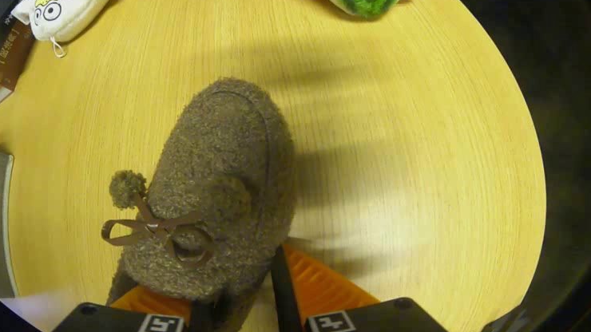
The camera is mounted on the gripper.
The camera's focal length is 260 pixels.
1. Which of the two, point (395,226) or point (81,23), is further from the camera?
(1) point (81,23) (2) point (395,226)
1
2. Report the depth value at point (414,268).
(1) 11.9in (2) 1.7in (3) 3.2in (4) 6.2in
4
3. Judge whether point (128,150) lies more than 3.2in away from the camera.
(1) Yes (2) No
1
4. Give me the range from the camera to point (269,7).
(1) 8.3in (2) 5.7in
1
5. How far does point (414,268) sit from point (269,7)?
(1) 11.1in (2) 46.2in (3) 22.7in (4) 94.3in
1
